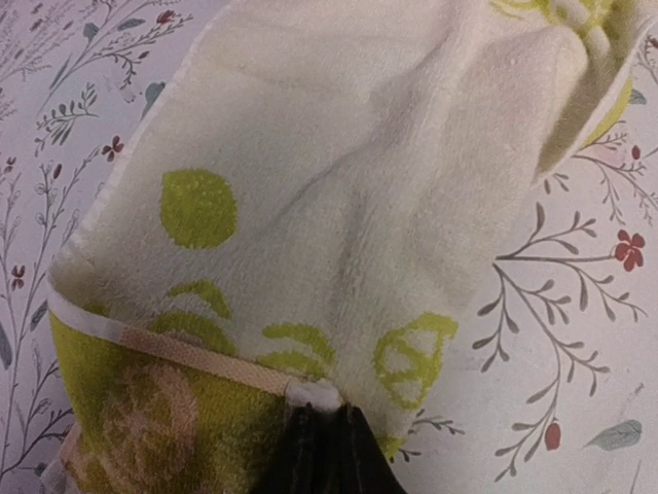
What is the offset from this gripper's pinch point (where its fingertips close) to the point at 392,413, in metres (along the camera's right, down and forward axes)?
(0.019, -0.002, -0.001)

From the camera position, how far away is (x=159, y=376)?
0.091 m

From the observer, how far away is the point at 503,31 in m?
0.132

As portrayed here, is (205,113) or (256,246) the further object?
(205,113)

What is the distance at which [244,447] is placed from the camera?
86 millimetres

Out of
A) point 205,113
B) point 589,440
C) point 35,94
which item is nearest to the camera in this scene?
point 589,440

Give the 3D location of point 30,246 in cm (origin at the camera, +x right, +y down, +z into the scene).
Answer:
(-14.7, 0.2, 13.1)

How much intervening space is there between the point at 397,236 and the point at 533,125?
0.063 meters

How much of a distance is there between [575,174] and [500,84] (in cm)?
4.6

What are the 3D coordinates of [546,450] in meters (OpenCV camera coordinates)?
(0.077, 0.073, 0.091)

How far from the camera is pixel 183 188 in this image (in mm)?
125

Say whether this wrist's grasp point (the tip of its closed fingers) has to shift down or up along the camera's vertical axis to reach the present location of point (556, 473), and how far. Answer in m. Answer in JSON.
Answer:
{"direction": "down", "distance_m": 0.031}

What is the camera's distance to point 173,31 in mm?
153

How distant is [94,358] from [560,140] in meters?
0.182

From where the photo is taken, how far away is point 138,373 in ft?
0.298

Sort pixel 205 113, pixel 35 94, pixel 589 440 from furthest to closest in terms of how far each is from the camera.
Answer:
pixel 35 94
pixel 205 113
pixel 589 440

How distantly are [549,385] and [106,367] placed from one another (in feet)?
0.480

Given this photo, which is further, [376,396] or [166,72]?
[166,72]

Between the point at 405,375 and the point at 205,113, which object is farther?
the point at 205,113

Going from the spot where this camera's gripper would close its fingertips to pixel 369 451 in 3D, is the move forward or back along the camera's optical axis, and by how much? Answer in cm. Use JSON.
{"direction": "back", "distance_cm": 2.6}

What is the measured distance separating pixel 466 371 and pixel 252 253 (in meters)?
0.079

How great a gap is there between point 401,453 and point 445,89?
128 millimetres

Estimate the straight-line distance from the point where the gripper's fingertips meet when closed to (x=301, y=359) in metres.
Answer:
0.020

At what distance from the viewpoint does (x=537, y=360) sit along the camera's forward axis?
100mm

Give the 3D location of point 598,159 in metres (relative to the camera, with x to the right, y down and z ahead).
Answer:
(0.114, -0.035, 0.113)

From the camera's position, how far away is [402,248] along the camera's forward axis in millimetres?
98

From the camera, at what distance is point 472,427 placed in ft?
0.318
